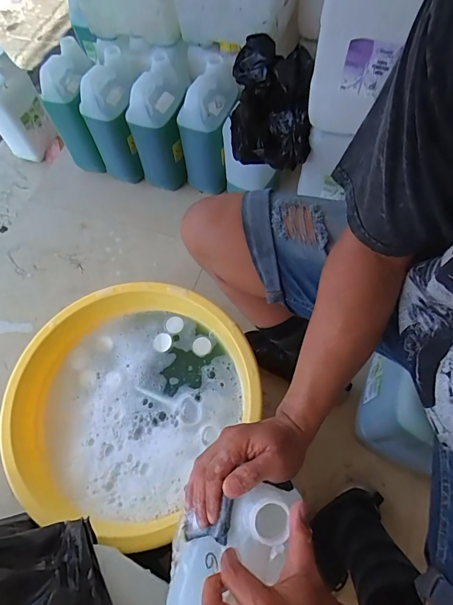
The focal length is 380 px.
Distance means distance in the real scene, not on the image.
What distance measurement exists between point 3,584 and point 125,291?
0.53 metres

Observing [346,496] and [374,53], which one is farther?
[346,496]

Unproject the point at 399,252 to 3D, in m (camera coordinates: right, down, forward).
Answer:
(0.183, -0.053, 0.401)

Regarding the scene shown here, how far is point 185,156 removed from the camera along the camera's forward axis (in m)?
1.07

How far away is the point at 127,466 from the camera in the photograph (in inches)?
28.86

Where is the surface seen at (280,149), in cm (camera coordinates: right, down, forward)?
(12.2, -34.5, 85.9)

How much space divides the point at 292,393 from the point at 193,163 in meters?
0.82

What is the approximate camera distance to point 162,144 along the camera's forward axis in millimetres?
1004

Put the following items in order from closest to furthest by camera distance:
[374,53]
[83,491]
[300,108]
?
[374,53]
[83,491]
[300,108]

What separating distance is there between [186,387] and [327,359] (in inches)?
17.08

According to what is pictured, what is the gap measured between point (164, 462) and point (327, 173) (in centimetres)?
72.5

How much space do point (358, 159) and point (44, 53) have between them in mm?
2382

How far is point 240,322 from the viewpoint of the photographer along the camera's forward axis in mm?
942

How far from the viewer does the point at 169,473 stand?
2.352 feet

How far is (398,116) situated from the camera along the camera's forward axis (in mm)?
299

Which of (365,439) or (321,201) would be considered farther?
(365,439)

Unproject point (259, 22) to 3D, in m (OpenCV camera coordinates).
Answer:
(0.075, -0.627, 0.852)

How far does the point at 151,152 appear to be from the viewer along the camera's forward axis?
1.02 metres

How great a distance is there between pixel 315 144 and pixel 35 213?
0.88 meters

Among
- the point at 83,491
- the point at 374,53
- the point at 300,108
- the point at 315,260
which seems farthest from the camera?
the point at 300,108

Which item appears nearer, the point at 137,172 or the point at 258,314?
the point at 258,314

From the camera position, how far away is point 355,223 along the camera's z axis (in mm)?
407

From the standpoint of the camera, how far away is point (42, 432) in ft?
2.49
